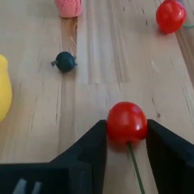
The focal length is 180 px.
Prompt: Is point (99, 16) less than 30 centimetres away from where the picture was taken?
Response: Yes

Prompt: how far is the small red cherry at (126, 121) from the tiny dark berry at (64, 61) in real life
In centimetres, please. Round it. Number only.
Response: 7

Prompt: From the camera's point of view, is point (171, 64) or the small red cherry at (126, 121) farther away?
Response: point (171, 64)

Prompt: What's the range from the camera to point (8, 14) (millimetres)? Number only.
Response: 173

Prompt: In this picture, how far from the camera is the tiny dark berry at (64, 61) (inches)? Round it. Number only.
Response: 5

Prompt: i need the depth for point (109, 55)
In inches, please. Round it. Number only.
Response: 6

